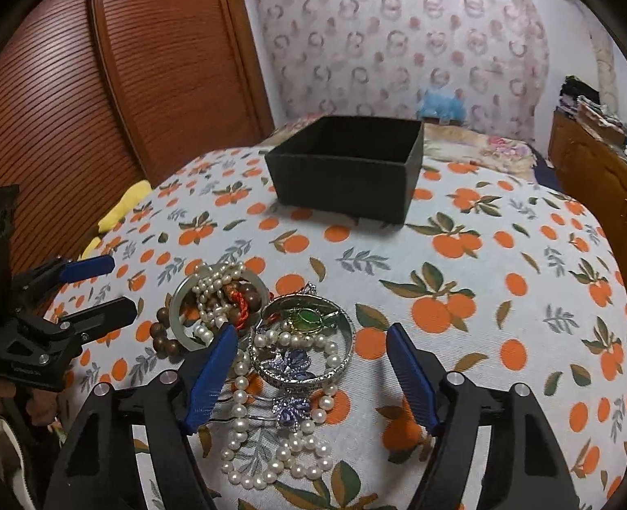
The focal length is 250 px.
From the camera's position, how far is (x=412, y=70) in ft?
4.654

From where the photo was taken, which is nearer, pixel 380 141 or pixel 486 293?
pixel 486 293

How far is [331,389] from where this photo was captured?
117 mm

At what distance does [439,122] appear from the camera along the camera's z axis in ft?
4.806

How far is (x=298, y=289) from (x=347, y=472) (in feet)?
0.399

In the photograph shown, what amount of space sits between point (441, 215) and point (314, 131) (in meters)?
0.172

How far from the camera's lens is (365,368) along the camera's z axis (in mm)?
127

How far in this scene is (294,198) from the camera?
239 mm

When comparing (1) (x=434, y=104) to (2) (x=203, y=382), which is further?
(1) (x=434, y=104)

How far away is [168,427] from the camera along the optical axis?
48 mm

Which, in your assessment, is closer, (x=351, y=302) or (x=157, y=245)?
(x=351, y=302)

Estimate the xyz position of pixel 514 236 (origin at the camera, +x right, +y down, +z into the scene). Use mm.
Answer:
(178, -18, 169)

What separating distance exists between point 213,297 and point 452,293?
164 mm

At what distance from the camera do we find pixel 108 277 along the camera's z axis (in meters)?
0.230

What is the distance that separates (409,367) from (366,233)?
13.3 cm

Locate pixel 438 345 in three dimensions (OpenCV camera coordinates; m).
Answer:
(0.073, 0.052, 0.127)

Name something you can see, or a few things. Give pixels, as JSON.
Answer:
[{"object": "wooden slatted wardrobe", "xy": [69, 111]}, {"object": "brown wooden bead bracelet", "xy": [165, 341]}, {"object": "pale jade bangle", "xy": [175, 316]}, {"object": "silver bangle", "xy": [313, 376]}]

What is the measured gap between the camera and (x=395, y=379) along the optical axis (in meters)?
0.119
